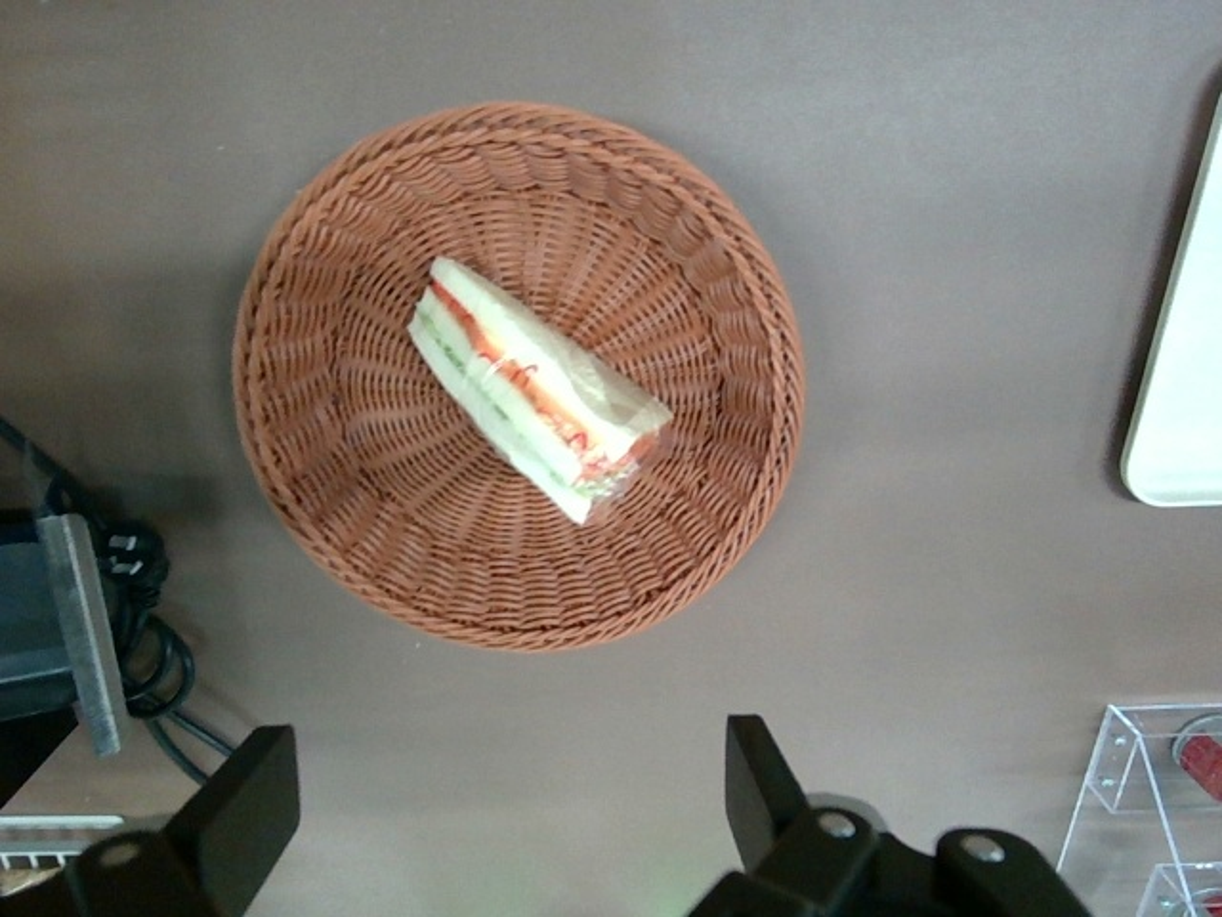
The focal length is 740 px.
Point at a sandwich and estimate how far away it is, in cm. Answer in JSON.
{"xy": [537, 392], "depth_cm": 35.5}
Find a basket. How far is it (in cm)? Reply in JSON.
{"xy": [308, 251], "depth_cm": 36.0}
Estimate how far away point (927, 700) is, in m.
0.54
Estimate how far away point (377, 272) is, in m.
0.40
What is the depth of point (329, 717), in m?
0.52
